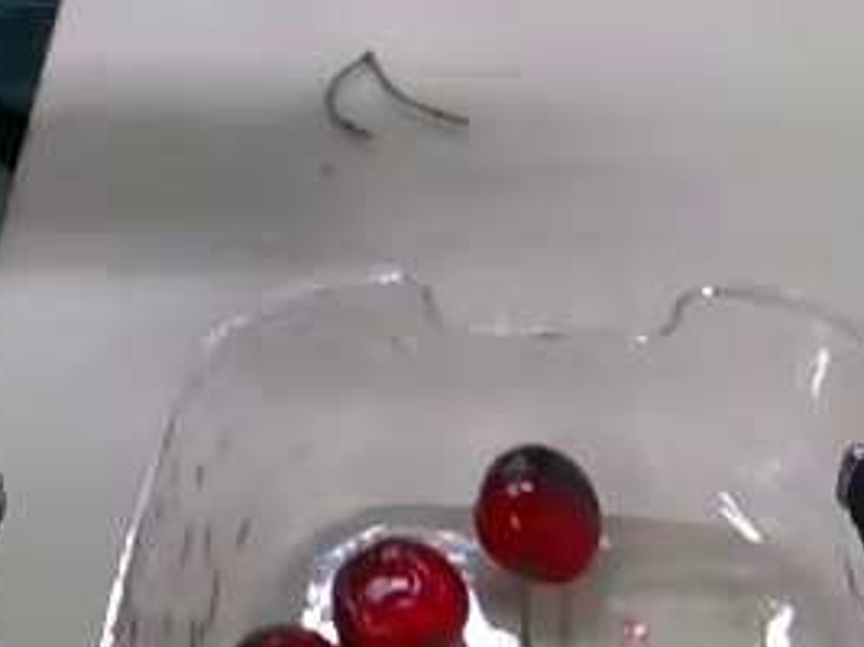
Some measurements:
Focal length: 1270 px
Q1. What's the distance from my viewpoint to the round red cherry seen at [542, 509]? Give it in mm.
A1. 292 millimeters

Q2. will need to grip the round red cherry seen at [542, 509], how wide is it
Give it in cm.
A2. 2.8 centimeters

